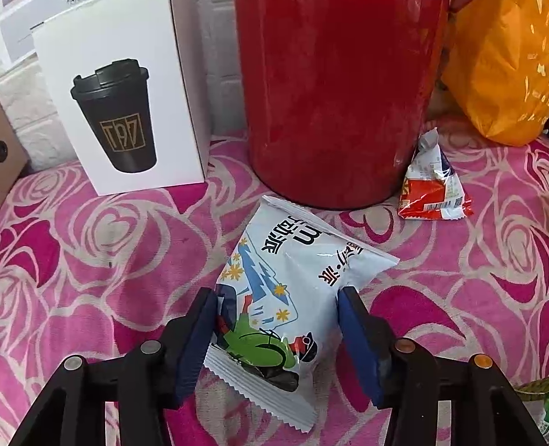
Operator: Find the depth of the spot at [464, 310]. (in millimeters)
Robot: I'd say 132 mm.
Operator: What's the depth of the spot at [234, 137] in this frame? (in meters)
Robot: I'd say 0.238 m.
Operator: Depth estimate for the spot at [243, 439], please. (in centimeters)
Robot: It's about 10.0 cm away.
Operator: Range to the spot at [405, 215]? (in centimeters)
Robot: Its depth is about 17.2 cm.
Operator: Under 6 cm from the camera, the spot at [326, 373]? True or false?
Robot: False
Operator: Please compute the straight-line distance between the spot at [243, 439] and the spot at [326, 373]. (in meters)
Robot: They're about 0.052 m apart.
